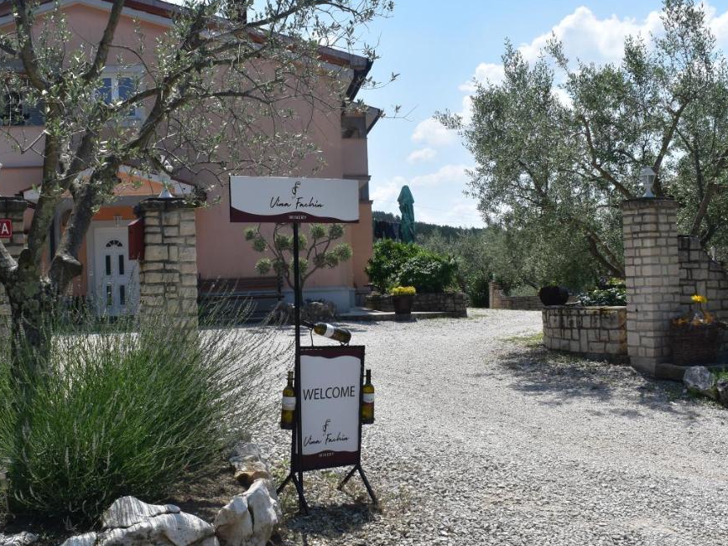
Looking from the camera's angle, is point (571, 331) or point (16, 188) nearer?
point (571, 331)

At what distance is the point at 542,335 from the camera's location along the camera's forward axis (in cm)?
1512

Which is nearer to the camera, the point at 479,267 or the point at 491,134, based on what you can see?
the point at 491,134

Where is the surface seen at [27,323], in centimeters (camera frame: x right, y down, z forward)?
(-240, 36, 562)

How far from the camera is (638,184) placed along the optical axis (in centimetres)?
1270

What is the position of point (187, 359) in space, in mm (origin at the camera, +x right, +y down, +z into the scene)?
(-1180, 577, 5299)

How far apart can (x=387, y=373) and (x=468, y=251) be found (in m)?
23.1

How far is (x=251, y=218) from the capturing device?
5.60 m

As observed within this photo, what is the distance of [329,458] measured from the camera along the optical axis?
5.60 metres

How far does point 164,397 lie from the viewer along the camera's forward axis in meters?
4.85

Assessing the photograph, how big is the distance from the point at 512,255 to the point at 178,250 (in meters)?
8.70

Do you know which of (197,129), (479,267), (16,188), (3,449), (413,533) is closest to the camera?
(3,449)

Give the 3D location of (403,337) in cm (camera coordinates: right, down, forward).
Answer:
(77, 125, 1551)

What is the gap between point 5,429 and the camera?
14.4 feet

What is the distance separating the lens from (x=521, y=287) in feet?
93.4

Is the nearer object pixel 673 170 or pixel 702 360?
pixel 702 360

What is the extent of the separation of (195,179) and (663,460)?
1294 centimetres

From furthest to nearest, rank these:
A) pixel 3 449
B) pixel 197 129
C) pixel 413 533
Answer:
pixel 197 129 > pixel 413 533 > pixel 3 449

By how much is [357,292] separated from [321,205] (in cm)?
1597

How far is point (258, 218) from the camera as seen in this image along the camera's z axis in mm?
5583

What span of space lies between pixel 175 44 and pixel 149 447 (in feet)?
11.1

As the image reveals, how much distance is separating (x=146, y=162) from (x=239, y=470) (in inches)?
134

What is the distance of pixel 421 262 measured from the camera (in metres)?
20.5
